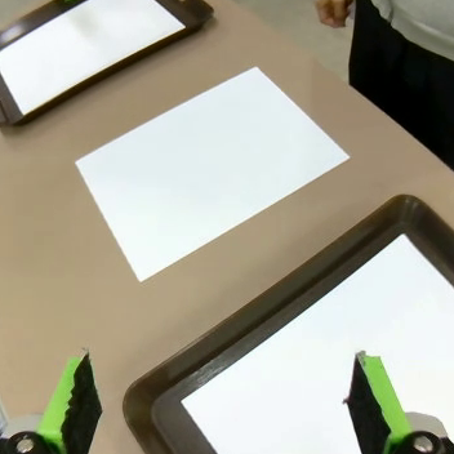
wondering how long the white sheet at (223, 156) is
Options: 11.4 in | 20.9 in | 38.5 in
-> 11.4 in
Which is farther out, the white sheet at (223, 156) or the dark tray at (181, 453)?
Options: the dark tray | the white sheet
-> the white sheet
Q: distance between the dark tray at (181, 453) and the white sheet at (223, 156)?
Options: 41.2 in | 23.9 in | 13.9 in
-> 13.9 in
